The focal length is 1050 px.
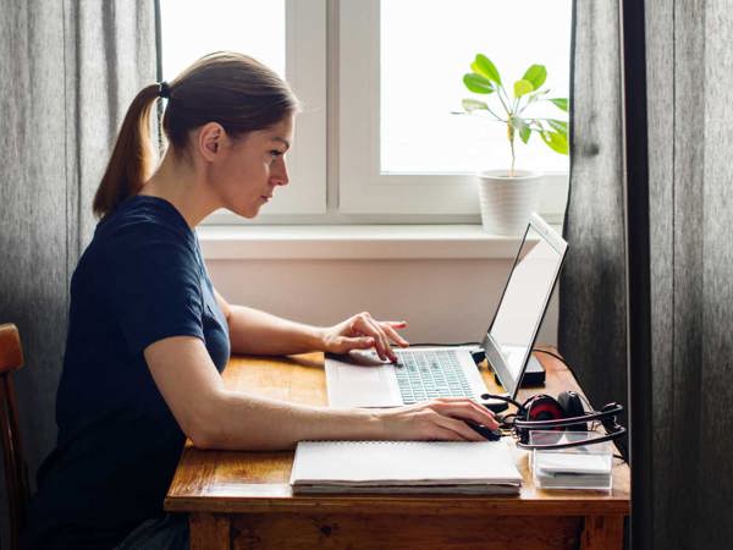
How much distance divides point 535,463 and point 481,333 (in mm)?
999

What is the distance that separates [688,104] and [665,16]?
10 cm

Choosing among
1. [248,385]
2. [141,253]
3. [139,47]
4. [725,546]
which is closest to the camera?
[725,546]

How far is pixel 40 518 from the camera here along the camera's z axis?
1.50m

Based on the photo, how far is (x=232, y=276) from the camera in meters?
2.26

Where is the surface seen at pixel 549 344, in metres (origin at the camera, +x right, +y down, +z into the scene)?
(0.40, 0.15, 2.34)

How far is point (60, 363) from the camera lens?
2009 mm

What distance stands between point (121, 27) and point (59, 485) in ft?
3.25

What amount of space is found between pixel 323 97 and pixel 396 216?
0.33 meters

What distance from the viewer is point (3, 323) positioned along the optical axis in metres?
1.76

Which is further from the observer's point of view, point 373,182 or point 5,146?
point 373,182

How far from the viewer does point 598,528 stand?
1.30 meters

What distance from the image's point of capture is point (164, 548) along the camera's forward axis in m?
1.42

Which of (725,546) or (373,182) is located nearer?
(725,546)

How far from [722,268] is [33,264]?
4.16ft

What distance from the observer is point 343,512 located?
4.21ft

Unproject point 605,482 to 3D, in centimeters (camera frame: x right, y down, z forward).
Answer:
(29, 25, 131)

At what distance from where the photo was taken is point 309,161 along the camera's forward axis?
2.40 meters

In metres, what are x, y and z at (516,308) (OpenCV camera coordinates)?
(0.26, 0.06, 1.87)

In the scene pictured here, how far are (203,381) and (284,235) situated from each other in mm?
919

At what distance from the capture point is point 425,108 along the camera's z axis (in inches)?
94.9

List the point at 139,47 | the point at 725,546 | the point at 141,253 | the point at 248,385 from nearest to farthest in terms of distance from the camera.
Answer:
the point at 725,546
the point at 141,253
the point at 248,385
the point at 139,47

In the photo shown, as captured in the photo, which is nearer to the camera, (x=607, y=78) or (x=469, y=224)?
(x=607, y=78)
